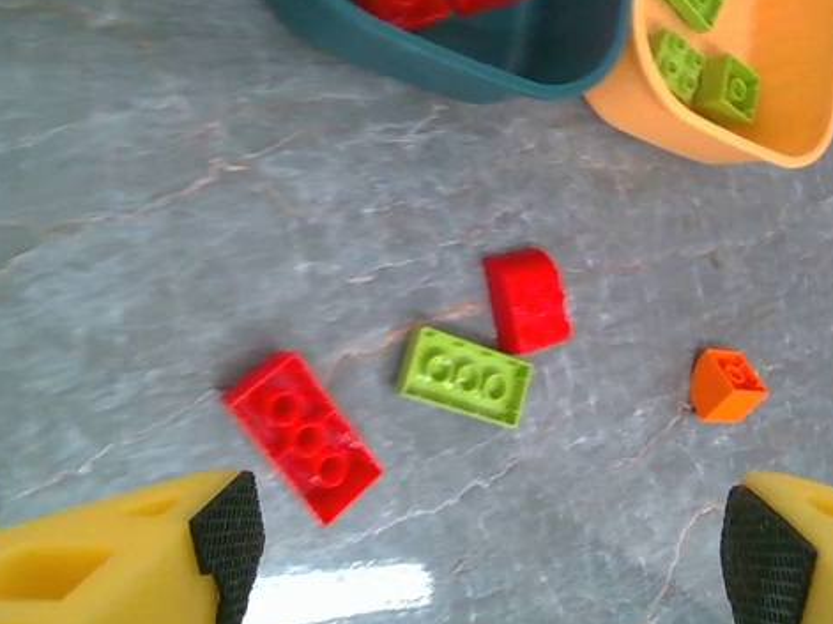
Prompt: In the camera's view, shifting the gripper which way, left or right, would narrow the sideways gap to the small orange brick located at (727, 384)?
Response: Right

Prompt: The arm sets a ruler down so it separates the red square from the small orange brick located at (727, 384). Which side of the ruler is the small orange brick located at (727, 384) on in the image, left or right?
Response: Right

